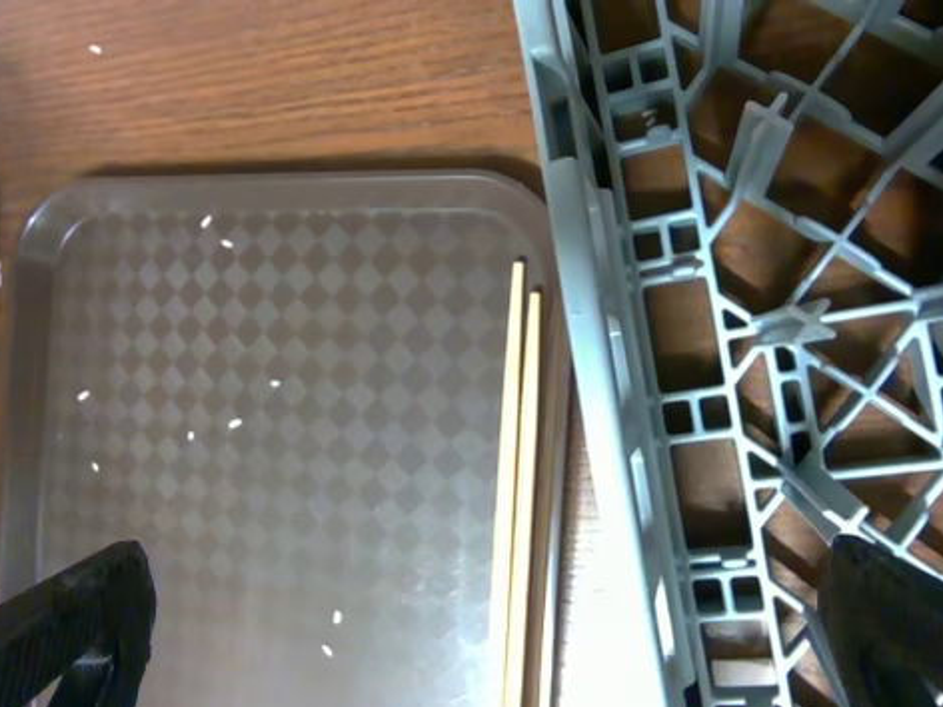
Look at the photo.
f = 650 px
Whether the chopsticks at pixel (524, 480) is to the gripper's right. yes
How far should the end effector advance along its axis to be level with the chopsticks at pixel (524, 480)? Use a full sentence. The remaining forward travel before the fingers are even with the chopsticks at pixel (524, 480) is 15.5 cm.
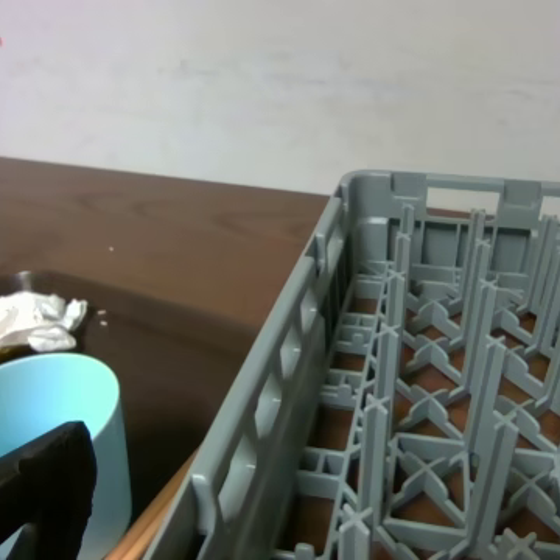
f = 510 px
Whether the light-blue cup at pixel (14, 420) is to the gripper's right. no
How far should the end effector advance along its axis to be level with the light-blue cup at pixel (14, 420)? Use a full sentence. The remaining forward travel before the fingers are even with the light-blue cup at pixel (14, 420) is 11.6 cm.
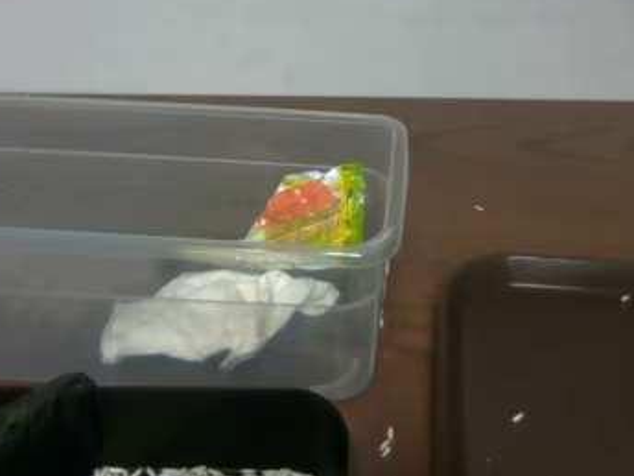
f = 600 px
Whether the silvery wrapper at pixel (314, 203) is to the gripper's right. no
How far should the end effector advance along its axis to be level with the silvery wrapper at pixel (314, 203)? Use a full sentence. The remaining forward travel before the fingers are even with the silvery wrapper at pixel (314, 203) is 21.7 cm.
